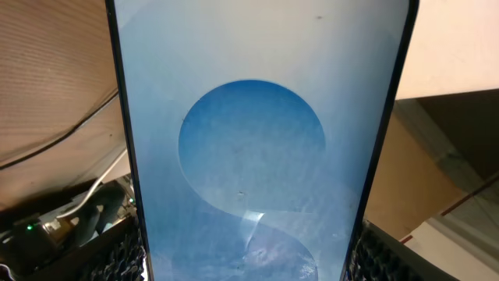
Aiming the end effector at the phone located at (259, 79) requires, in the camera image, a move up.
